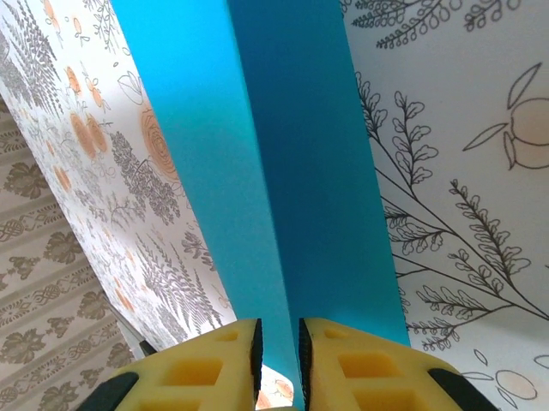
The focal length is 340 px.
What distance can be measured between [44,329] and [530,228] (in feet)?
2.62

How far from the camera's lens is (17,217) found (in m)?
0.60

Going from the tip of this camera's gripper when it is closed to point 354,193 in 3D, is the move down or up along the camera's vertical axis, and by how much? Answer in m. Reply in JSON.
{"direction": "up", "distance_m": 0.039}

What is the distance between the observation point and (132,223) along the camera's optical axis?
11.34 inches

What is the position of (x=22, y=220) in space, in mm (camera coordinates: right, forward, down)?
(-462, 601, 28)

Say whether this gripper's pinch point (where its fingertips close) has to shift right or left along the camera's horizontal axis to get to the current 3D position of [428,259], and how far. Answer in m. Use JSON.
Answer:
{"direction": "right", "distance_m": 0.040}

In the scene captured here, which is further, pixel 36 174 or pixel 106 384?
pixel 36 174

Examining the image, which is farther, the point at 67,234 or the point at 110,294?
the point at 67,234

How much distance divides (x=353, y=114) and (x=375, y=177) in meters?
0.02

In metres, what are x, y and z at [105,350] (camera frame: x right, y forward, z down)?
(-0.375, 0.726, 0.319)

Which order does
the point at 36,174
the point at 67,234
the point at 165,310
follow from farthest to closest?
the point at 67,234
the point at 36,174
the point at 165,310

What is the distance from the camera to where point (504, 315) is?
0.266 feet

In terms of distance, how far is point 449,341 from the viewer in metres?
0.10

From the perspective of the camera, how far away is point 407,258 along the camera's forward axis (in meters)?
0.10

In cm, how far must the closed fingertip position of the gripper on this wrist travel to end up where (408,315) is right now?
4.1

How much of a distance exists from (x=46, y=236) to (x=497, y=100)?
746mm

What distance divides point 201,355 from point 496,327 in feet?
0.24

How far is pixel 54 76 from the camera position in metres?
0.27

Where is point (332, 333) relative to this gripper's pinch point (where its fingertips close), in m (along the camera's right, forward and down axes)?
(0.012, -0.014, -0.005)

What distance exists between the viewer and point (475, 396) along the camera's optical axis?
0.179 feet

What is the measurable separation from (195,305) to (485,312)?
0.22 meters

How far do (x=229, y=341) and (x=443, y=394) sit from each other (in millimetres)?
44

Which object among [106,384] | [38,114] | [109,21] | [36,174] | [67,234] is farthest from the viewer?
[67,234]

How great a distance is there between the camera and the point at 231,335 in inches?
3.11

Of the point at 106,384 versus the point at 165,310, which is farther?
the point at 165,310

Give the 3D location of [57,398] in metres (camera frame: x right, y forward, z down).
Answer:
(-0.444, 0.671, 0.392)

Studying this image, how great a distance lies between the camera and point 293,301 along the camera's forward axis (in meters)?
0.09
